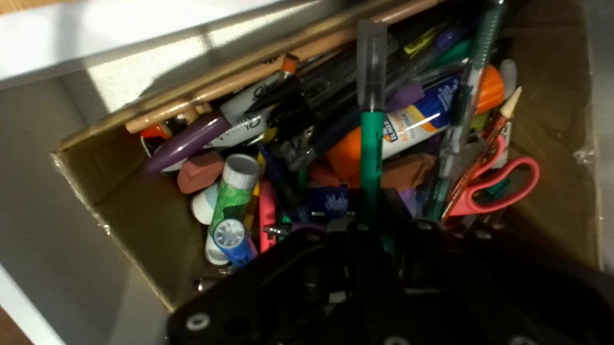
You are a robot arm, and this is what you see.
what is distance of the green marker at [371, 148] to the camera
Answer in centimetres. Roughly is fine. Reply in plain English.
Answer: The green marker at [371, 148] lies at roughly 16 cm from the camera.
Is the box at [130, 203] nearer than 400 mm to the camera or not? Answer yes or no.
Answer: yes
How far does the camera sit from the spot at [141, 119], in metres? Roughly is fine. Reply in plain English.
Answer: In camera coordinates, the spot at [141, 119] has a depth of 0.17 m.
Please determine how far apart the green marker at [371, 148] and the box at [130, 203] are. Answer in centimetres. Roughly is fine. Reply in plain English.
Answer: A string stretched from the green marker at [371, 148] to the box at [130, 203] would measure 12 cm.
